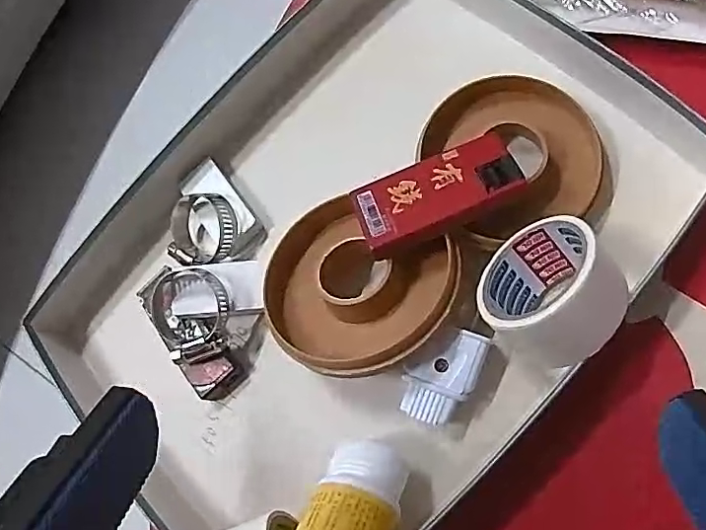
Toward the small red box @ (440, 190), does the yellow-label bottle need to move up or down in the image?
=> Up.
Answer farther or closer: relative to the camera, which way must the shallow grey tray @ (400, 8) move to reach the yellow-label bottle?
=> Closer.
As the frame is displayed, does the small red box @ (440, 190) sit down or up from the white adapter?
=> Up.
